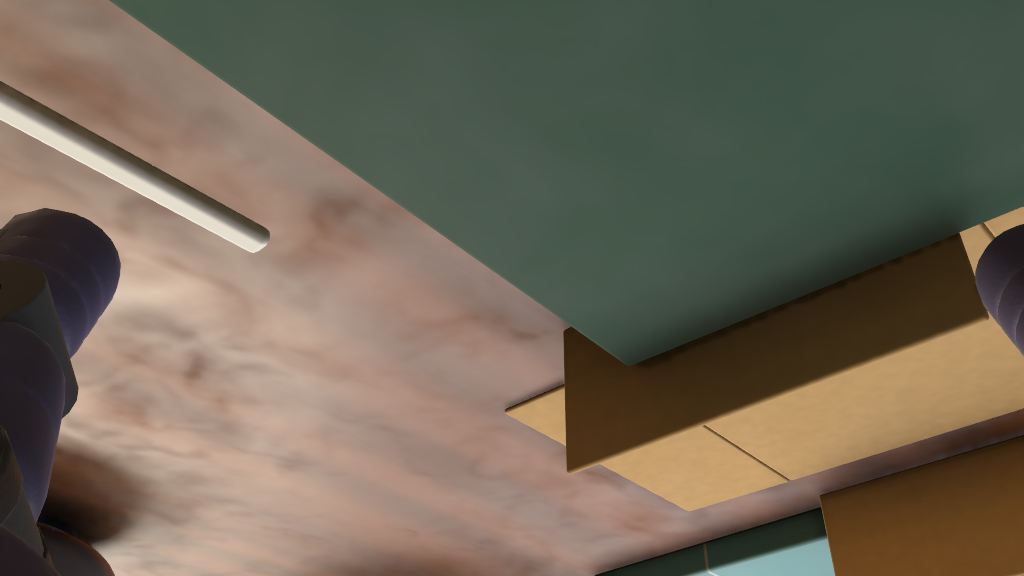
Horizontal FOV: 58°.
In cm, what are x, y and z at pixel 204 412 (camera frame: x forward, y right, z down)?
(34.7, -11.5, 4.7)

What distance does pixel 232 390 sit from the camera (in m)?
0.33

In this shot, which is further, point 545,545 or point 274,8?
point 545,545

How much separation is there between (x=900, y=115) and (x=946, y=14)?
0.080 ft

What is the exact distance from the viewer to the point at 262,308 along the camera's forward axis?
0.29m

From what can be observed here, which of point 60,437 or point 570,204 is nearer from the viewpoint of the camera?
point 570,204

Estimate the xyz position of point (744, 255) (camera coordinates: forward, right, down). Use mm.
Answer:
(222, 56, -8)

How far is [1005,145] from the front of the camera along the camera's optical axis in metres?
0.19

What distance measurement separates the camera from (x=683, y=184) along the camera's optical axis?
0.665 feet

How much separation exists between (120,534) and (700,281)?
340 mm

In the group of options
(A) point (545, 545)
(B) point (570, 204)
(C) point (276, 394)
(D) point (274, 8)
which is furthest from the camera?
(A) point (545, 545)

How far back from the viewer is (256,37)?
0.565 feet

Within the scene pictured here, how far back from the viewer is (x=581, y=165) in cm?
19.8

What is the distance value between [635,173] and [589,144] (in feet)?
0.04

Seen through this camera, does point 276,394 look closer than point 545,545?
Yes

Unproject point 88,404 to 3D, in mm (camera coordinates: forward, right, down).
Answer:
(343, -156, 43)

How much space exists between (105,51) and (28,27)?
1.6 cm

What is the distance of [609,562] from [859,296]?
0.916 ft

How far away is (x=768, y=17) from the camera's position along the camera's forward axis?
167 millimetres

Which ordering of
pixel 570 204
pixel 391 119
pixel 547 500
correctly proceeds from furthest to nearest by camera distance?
1. pixel 547 500
2. pixel 570 204
3. pixel 391 119

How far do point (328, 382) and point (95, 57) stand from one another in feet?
0.48

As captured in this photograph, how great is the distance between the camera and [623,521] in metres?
0.42

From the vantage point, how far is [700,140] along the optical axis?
0.630ft
